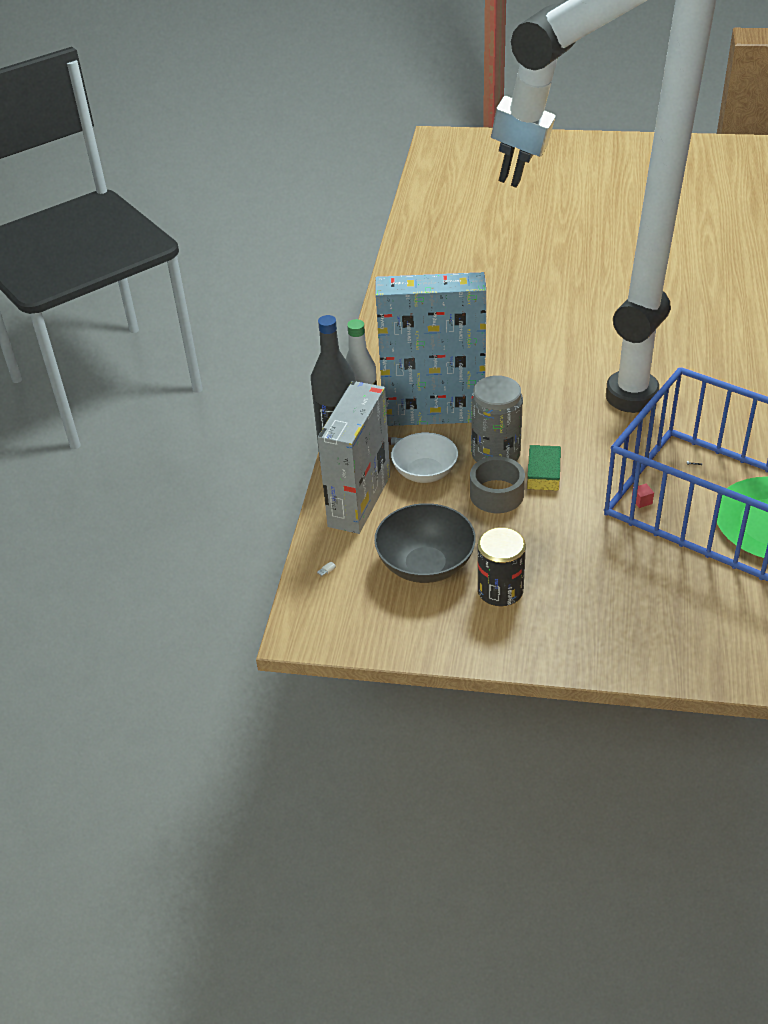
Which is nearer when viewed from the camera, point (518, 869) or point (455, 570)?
point (455, 570)

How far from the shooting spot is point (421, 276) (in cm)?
204.6

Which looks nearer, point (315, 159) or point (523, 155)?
point (523, 155)

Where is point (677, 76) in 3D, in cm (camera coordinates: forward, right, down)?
(177.0, 44.1, -65.4)

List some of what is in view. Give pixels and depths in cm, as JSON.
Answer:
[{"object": "jar", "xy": [496, 418], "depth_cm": 202.3}, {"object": "cube", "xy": [644, 496], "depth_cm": 200.3}]

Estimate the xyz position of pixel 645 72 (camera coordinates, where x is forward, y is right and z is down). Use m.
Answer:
(4.690, 1.040, -1.748)

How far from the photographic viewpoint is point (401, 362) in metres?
2.109

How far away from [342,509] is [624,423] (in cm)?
57.7

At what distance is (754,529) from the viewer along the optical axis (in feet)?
6.440

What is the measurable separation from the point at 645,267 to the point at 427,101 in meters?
2.856

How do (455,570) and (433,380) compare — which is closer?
(455,570)

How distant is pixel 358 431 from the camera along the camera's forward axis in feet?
6.190

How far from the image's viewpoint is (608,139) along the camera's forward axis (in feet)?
9.831

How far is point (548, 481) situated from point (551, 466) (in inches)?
1.22

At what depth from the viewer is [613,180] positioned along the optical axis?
284.3 centimetres

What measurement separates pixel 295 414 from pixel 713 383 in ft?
4.750

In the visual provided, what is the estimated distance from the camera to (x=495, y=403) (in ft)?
6.585

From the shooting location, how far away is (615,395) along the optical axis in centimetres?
219.4
